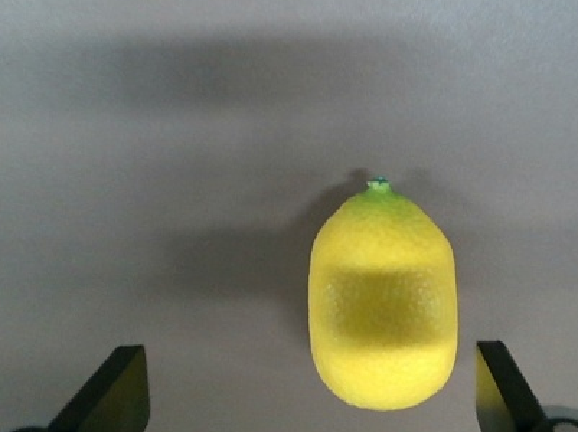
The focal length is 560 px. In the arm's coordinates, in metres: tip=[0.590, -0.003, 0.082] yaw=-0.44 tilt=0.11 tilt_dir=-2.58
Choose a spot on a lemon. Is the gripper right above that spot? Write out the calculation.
Lemon: at (382, 293)
Spot straight below the gripper: (323, 295)
Gap right in the image ≈ 0.021 m
Gap up in the image ≈ 0.003 m
Image right, in the arm's axes = (cos(yaw), sin(yaw)) = (cos(-0.44), sin(-0.44)) = (0.905, -0.426)
Image up, in the arm's axes = (-sin(yaw), cos(yaw)) = (0.426, 0.905)
Move = gap right · image right + gap up · image up = 0.021 · (0.905, -0.426) + 0.003 · (0.426, 0.905) = (0.020, -0.006) m
Target = tip + move = (0.590, -0.003) + (0.020, -0.006) = (0.610, -0.009) m
Distance to move = √(0.020² + (-0.006)²) = 0.021 m
Lined up (within 0.02 m)? 0.021 ≥ 0.02, so no
